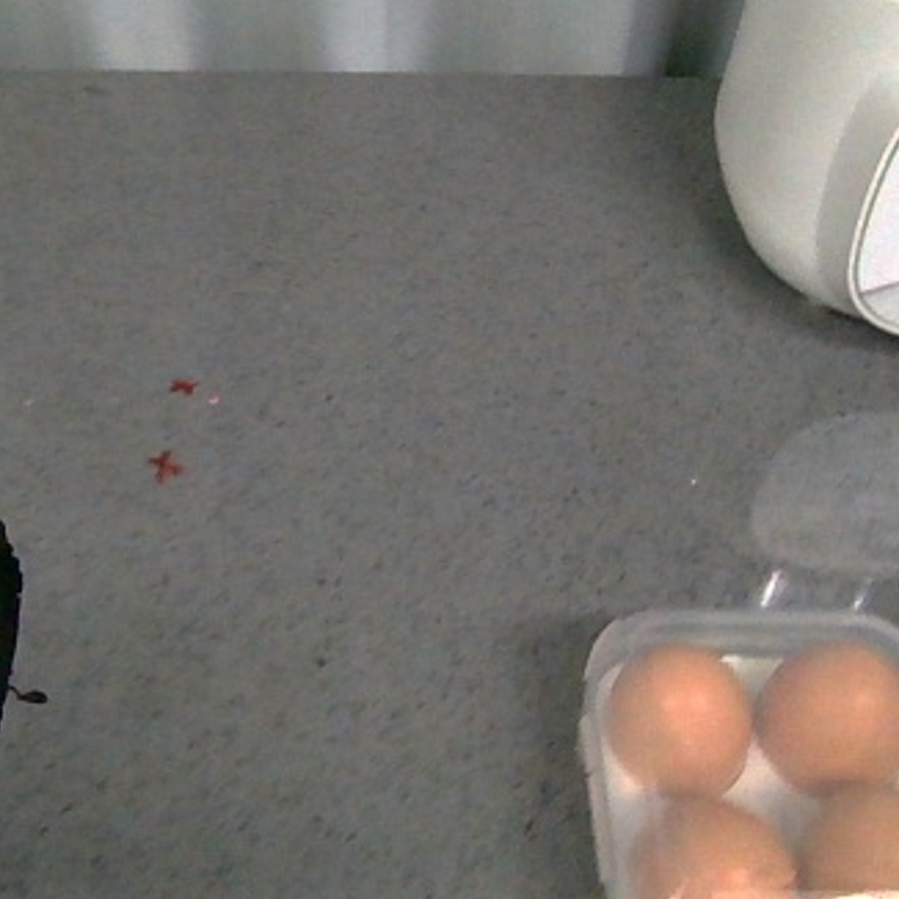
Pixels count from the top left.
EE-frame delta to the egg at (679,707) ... Right by 8 cm / down by 18 cm / forward by 14 cm.
